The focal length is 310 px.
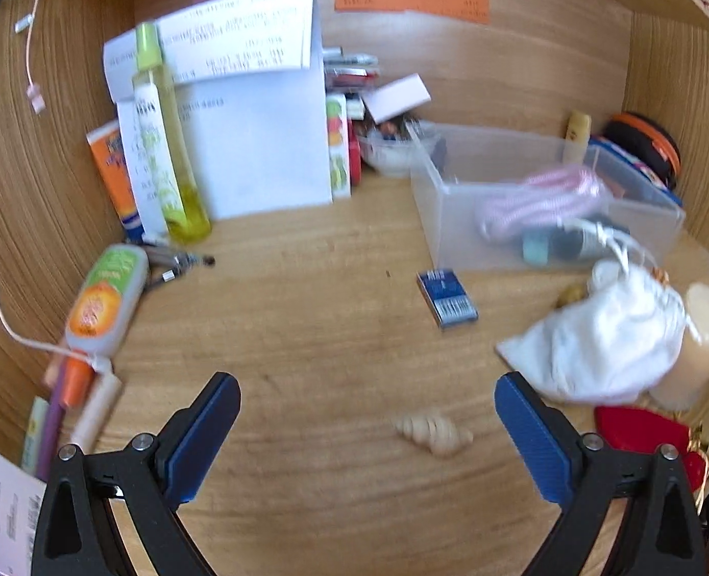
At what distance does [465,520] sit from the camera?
0.346 ft

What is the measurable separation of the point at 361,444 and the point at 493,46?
0.485 m

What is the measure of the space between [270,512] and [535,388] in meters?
0.148

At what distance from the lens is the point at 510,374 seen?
97 millimetres

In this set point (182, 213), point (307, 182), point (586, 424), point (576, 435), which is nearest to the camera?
point (576, 435)

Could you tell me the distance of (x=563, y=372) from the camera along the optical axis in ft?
0.413

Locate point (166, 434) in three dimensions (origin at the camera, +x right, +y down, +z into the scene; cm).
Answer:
(-5.2, 4.0, 6.8)

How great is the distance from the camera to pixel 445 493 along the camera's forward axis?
11.6 centimetres

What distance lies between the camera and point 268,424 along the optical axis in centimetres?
14.8

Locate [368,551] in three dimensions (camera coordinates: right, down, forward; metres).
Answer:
(0.004, 0.112, 0.099)

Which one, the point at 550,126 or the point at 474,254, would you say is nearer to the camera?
the point at 474,254

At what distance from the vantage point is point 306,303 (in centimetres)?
21.2

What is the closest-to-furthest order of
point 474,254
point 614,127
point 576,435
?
point 576,435 → point 474,254 → point 614,127

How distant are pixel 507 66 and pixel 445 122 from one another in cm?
13.6

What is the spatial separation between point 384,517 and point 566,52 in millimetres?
602

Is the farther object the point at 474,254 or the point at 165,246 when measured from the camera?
the point at 165,246

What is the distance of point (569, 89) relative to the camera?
1.134 feet

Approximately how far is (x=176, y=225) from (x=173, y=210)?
1.6cm

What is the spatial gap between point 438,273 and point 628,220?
17.1 centimetres

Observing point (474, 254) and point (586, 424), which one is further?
point (474, 254)

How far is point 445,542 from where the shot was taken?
9.9 cm

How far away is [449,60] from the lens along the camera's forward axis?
32.6 cm

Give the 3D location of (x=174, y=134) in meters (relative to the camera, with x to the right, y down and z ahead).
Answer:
(-0.157, -0.132, 0.216)
